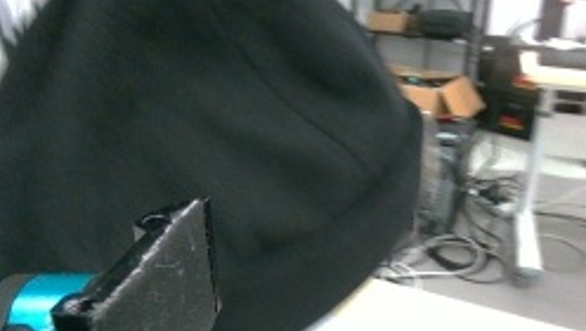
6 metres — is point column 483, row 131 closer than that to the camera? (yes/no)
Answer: yes
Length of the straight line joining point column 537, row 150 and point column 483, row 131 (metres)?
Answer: 1.08 metres
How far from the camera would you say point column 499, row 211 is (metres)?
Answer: 1.91 metres
